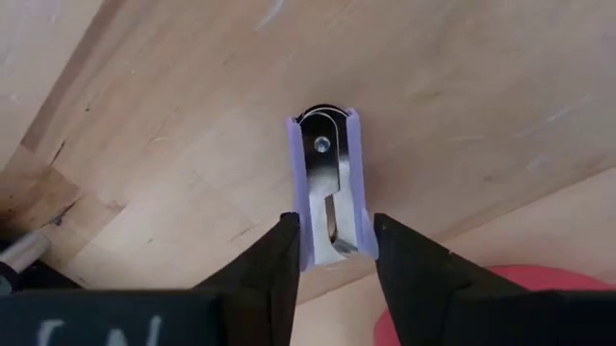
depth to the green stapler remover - No green stapler remover visible.
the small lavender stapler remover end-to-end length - 6 centimeters.
